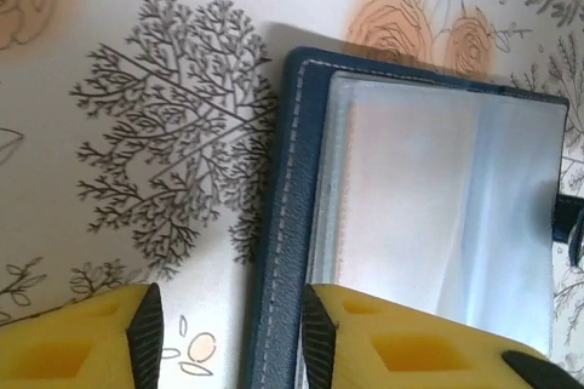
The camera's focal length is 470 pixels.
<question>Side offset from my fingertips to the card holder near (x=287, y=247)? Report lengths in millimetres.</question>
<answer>About 13 mm right.</answer>
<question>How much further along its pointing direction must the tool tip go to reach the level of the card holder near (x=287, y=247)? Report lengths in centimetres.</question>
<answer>1.8 cm.</answer>
